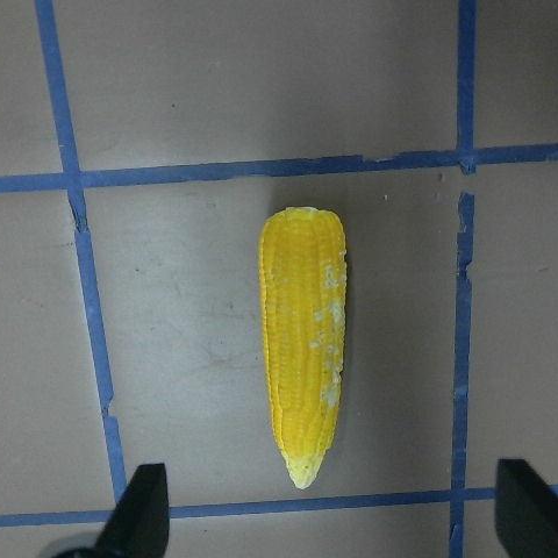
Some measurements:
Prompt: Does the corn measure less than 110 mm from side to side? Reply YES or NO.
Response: YES.

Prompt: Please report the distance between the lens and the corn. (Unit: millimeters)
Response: About 293 mm.

